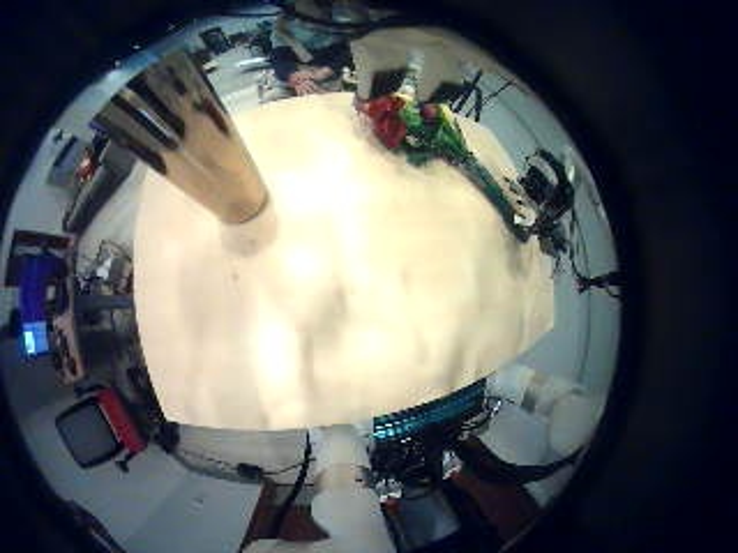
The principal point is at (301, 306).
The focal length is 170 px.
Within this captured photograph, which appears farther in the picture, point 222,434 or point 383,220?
point 222,434

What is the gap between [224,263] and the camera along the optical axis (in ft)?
0.93

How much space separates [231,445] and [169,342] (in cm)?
115.0

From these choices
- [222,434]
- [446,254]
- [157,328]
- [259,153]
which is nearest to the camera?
[446,254]

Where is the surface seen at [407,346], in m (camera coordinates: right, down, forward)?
(0.172, 0.067, 0.260)

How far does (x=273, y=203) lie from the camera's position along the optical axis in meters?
0.27

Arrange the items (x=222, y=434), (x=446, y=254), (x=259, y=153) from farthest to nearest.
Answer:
(x=222, y=434) > (x=259, y=153) > (x=446, y=254)

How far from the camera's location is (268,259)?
0.28 meters

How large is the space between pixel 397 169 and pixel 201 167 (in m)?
0.33

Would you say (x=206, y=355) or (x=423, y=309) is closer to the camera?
(x=423, y=309)

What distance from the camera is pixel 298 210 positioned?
0.27 meters

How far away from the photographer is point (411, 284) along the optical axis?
25.7cm

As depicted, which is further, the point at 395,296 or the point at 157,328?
the point at 157,328

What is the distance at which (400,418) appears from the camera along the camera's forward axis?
0.32 m

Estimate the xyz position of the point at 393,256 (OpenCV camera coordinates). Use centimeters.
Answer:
(14.5, -8.2, 25.8)

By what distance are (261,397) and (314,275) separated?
235 millimetres

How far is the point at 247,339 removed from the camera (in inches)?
11.17

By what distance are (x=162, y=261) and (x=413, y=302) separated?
495mm

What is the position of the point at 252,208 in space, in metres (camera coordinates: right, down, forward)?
(-0.083, -0.157, 0.245)

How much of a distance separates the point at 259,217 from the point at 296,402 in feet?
1.08

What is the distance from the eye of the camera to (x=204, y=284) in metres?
0.29

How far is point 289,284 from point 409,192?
0.28 m

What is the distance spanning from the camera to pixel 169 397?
30.7 centimetres
